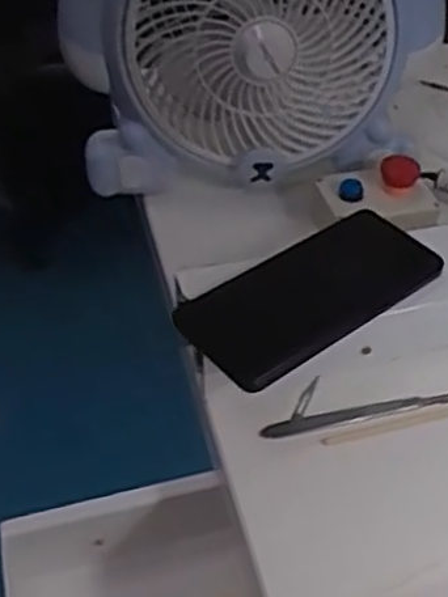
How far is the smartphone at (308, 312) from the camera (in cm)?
49.9
